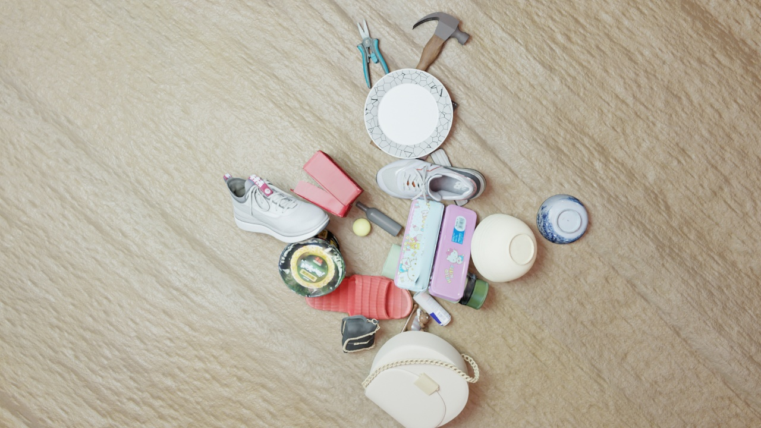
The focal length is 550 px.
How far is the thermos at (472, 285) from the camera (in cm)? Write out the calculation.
Edges: (386, 258), (487, 295)
Actual span across the line of sight ≈ 23.5 cm
Span in pixels = √((487 - 386)² + (295 - 258)²) = 108 px
Distance = focal length × actual span / span in pixels = 550 × 23.5 / 108 = 119.7 cm
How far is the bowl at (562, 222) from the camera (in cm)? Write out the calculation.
Edges: (536, 219), (588, 219)
Actual span across the line of sight ≈ 11.4 cm
Span in pixels = 588 - 536 = 52 px
Distance = focal length × actual span / span in pixels = 550 × 11.4 / 52 = 120.6 cm
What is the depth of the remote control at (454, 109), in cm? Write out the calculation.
Edges: (457, 103), (423, 160)
Actual span across the line of sight ≈ 14.7 cm
Span in pixels = √((457 - 423)² + (160 - 103)²) = 66 px
Distance = focal length × actual span / span in pixels = 550 × 14.7 / 66 = 122.5 cm
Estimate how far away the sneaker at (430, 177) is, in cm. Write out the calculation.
Edges: (376, 177), (485, 183)
Actual span across the line of sight ≈ 23.0 cm
Span in pixels = √((485 - 376)² + (183 - 177)²) = 109 px
Distance = focal length × actual span / span in pixels = 550 × 23.0 / 109 = 116.1 cm
